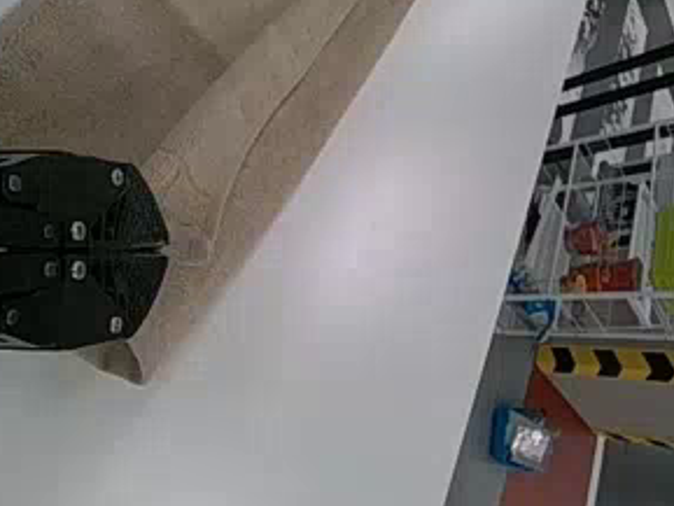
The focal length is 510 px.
(1) What's the z-distance of pixel <544, 269> from the camera? Measure in cm.
Solution: Around 211.5 centimeters.
(2) checking depth order, pixel <371, 278> or the towel at <241, 122> nearer the camera?
Solution: The towel at <241, 122>.
(3) So how far is the towel at <241, 122> from pixel <278, 250>? Measure in cm.
Solution: Around 10.4 centimeters.
(4) what's the real distance pixel <423, 269> to pixel <479, 502>
Measure in cm.
Solution: Around 177.6 centimeters.
(5) Depth check: which is nearer the camera, pixel <404, 434> or pixel <278, 250>?
Solution: Pixel <278, 250>.
(6) Estimate how far from the lens pixel <423, 269> is. Measure in cm.
Solution: Around 48.8 centimeters.
